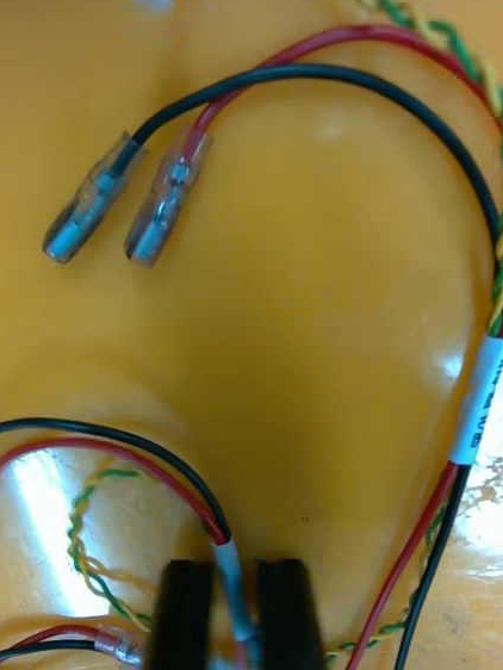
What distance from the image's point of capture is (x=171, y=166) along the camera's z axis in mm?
70

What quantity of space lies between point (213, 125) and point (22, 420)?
2.54 inches

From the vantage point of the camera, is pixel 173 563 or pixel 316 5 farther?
pixel 173 563

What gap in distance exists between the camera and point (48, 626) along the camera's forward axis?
0.11m

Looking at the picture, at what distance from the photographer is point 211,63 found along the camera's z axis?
0.07 m

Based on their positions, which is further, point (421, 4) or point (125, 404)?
point (125, 404)

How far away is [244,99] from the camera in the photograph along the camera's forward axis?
69 mm

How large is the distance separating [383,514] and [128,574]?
0.184ft

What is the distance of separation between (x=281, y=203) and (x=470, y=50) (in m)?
0.03

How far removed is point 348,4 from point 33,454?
9.4 cm

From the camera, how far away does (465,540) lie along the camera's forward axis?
91 mm

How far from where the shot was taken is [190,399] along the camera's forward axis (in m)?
0.09

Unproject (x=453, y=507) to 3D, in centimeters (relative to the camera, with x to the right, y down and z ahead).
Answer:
(3.6, 3.1, 8.5)

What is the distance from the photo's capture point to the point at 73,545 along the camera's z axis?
3.89 inches

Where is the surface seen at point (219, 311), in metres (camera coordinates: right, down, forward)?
(-0.005, -0.004, 0.080)

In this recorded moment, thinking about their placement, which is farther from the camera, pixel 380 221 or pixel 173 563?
pixel 173 563

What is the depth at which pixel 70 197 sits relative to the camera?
0.08 metres
